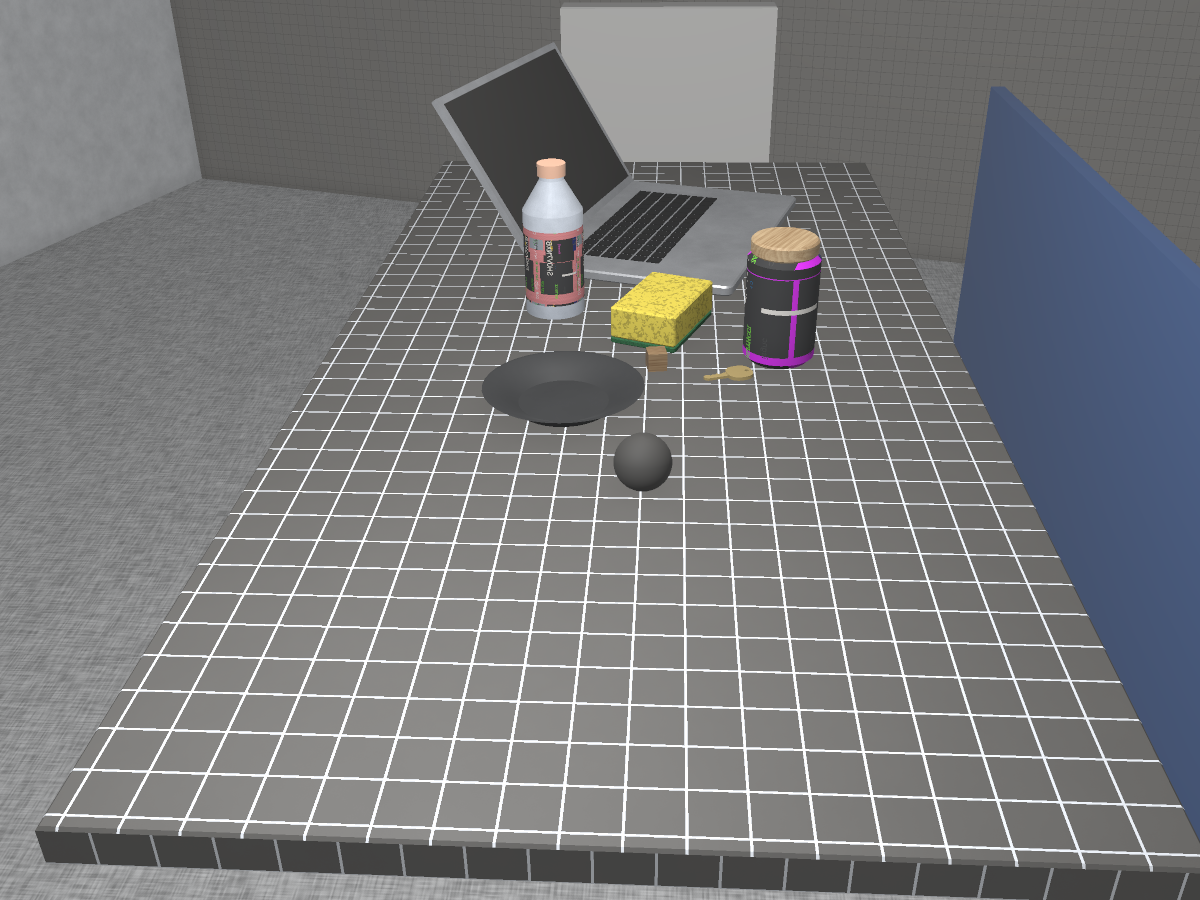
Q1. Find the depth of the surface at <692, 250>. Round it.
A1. 1.4 m.

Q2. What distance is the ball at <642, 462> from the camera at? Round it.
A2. 0.9 m.

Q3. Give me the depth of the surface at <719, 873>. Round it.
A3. 0.7 m.

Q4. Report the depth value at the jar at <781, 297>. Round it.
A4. 1.1 m.

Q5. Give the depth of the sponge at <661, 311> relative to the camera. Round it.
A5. 1.2 m.

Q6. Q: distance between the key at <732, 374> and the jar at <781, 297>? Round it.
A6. 0.1 m.

